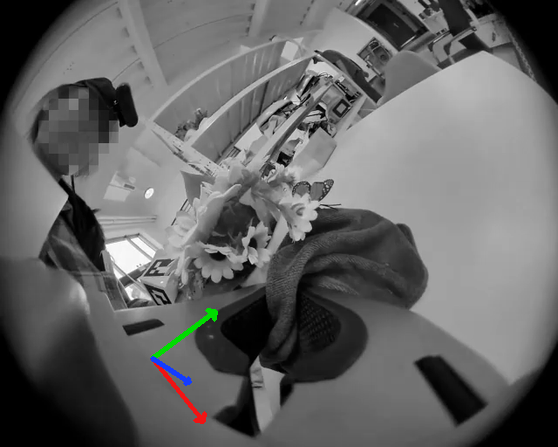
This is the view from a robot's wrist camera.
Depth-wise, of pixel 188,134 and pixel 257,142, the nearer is pixel 188,134.
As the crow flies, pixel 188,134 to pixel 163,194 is six thousand seven hundred thirty-three millimetres.
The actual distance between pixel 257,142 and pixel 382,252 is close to one thousand one hundred twenty-seven millimetres.
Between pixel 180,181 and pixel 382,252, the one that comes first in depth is pixel 382,252.
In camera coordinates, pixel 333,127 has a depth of one thousand thirty-eight millimetres.
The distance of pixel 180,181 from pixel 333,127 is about six thousand nine hundred four millimetres.
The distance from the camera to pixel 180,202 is five thousand four hundred nineteen millimetres.
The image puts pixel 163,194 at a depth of four thousand nine hundred ninety-six millimetres.
